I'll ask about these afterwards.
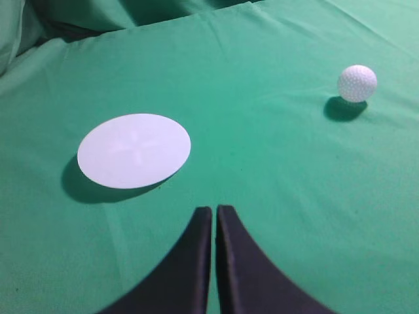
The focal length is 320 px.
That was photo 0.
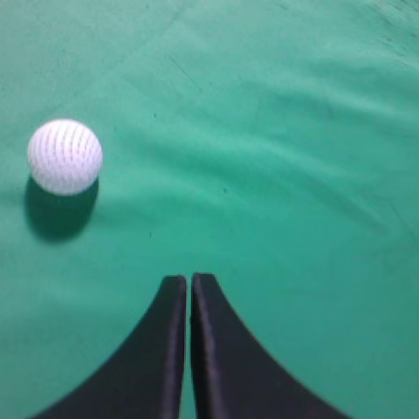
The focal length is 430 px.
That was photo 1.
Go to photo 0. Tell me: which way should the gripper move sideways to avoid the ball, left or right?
left
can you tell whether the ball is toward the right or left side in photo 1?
left
